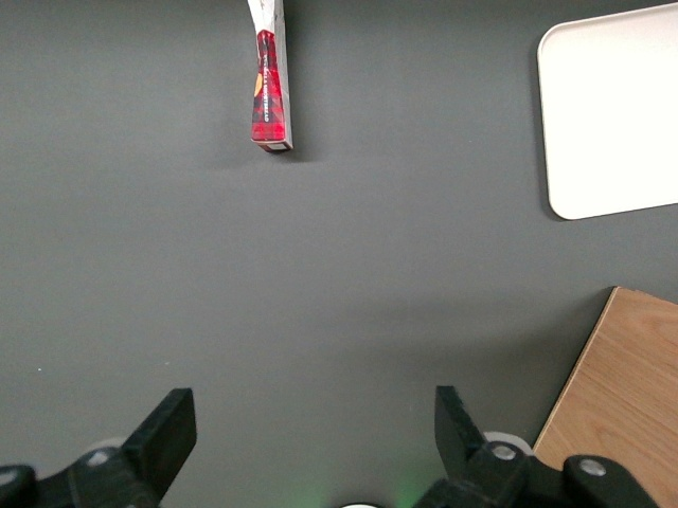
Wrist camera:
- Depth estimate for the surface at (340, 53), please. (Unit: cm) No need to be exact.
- Maybe 56 cm.
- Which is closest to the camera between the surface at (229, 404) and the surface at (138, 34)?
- The surface at (138, 34), I think.
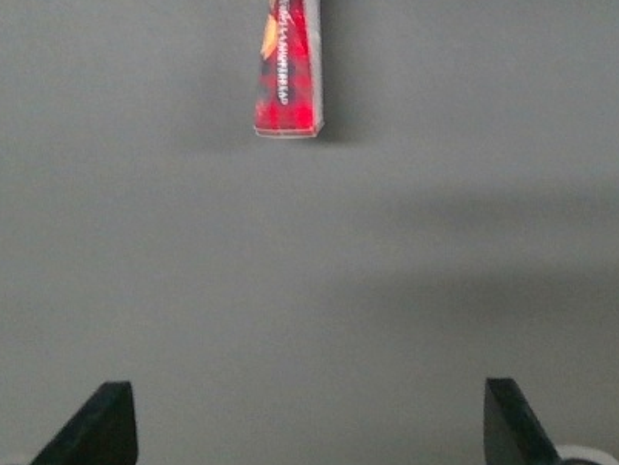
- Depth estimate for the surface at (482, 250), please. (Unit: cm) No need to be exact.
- Maybe 50 cm.
